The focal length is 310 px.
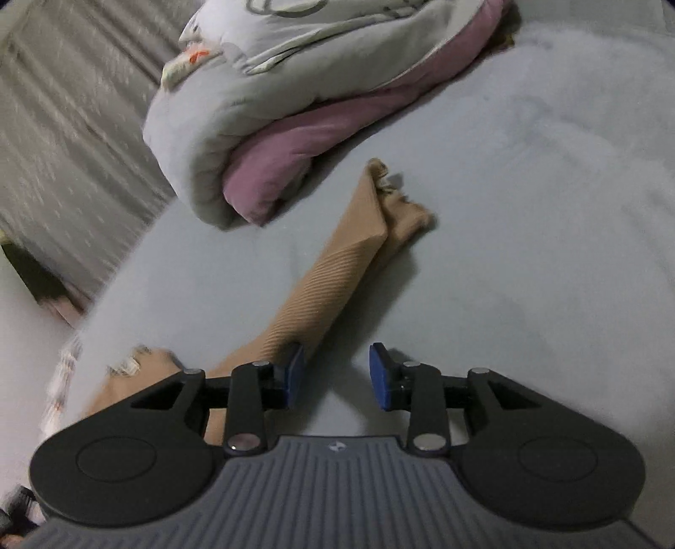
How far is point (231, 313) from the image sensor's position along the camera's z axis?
29.9 centimetres

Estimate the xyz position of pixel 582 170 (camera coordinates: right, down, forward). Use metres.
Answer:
(0.149, -0.066, 0.143)

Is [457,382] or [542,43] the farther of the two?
[542,43]

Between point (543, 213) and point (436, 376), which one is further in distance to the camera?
point (543, 213)

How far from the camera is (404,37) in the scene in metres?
0.28

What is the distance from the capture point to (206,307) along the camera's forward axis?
343 millimetres

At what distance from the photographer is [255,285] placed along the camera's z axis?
302 mm

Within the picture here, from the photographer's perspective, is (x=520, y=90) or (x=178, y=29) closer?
(x=520, y=90)

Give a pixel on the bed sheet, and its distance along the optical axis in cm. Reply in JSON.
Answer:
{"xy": [527, 190], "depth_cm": 16.6}

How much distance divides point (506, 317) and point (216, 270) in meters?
0.36

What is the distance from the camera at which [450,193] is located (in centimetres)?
20.7

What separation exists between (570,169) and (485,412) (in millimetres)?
171

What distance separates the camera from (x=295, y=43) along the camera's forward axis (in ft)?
0.89

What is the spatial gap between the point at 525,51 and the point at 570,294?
322mm

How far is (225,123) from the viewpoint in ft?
1.00

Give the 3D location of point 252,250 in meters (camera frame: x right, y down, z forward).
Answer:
(-0.102, -0.031, 0.356)

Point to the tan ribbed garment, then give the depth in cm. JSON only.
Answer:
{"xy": [337, 262], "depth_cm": 15.9}

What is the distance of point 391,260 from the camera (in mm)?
205

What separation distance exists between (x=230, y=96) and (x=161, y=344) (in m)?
0.32
